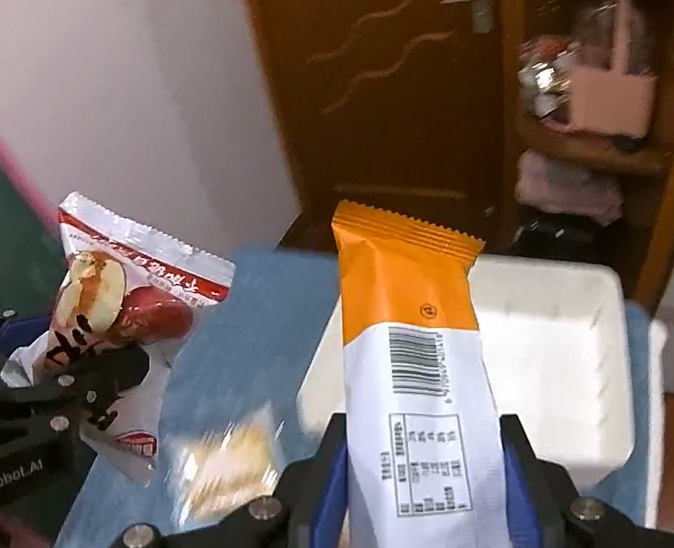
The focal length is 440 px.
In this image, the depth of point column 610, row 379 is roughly 14 in.
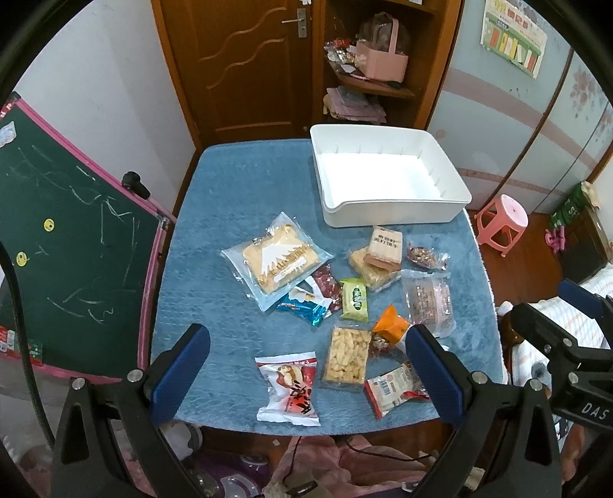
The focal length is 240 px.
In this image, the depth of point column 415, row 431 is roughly 30 in.
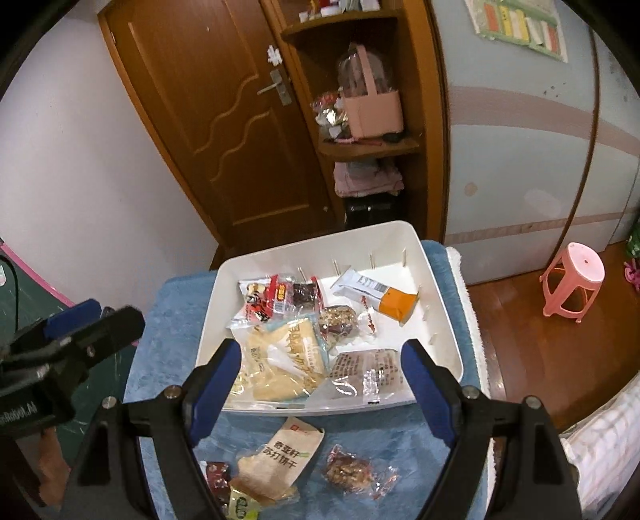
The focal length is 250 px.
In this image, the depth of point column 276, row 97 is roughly 36 in.
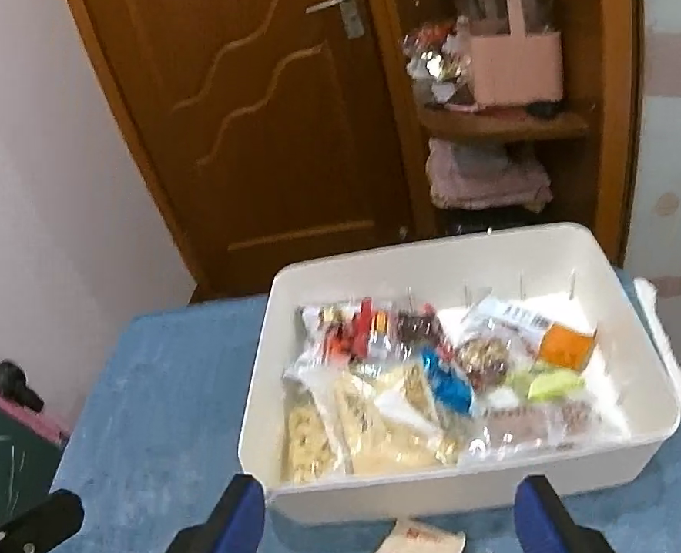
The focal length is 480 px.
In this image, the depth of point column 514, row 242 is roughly 17 in.
